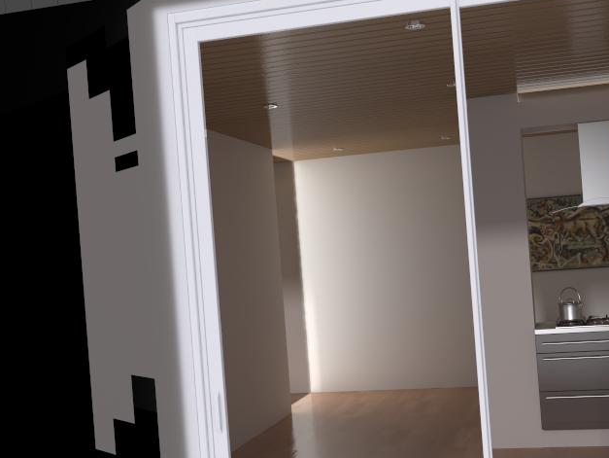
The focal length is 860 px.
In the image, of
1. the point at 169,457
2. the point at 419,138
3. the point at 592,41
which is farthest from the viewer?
the point at 419,138

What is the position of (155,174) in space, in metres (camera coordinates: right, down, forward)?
(-0.60, -0.22, 3.55)

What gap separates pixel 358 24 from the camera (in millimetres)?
4273

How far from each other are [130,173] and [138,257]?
343 millimetres

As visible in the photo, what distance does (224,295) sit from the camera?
7331 millimetres

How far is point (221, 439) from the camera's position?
3.49 m

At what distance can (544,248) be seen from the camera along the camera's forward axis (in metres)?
9.24

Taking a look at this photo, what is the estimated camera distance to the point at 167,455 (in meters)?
3.52

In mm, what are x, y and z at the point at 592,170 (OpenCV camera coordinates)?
(2168, -441, 6406)

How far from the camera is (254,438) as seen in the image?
25.2 ft

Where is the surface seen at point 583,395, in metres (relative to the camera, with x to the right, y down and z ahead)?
(2.07, 1.23, 6.26)

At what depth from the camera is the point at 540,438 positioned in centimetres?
642

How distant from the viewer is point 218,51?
182 inches

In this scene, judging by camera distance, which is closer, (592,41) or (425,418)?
(592,41)

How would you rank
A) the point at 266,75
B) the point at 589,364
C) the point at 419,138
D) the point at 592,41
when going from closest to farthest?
the point at 592,41 < the point at 266,75 < the point at 589,364 < the point at 419,138

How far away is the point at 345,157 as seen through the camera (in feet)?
32.5

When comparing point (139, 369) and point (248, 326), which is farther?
point (248, 326)

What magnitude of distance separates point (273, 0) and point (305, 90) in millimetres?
2461

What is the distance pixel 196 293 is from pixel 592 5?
2.38 meters

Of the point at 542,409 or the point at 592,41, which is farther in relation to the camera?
the point at 542,409

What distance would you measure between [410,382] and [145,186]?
262 inches

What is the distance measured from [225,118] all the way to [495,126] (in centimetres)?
209

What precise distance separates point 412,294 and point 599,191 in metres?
3.57
